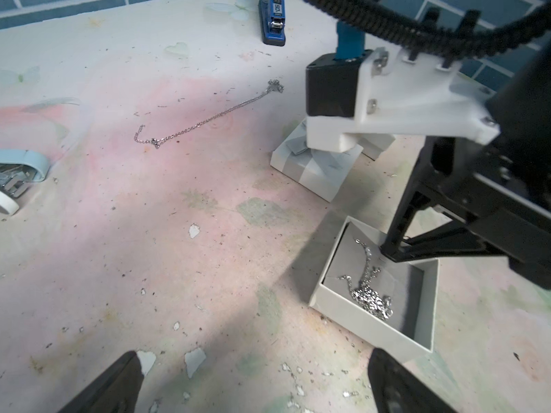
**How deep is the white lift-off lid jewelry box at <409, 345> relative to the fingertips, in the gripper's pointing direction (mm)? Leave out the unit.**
39

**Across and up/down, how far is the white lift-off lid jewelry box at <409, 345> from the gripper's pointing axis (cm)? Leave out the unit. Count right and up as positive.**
(10.2, -4.8)

